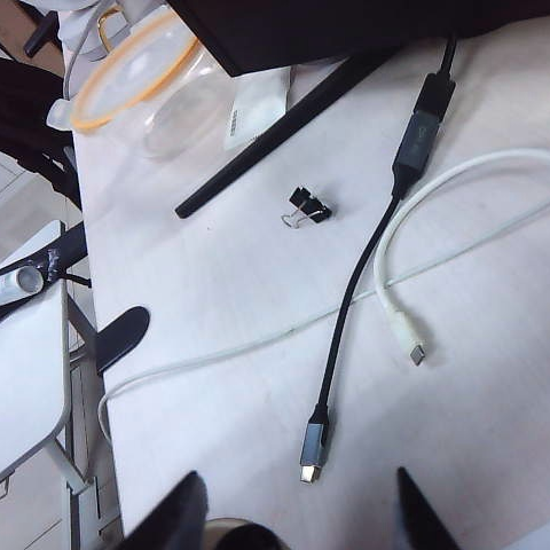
Query: Check the distance from my fingertips to the binder clip. I need it in inches. Leave out the unit.
Result: 10.4
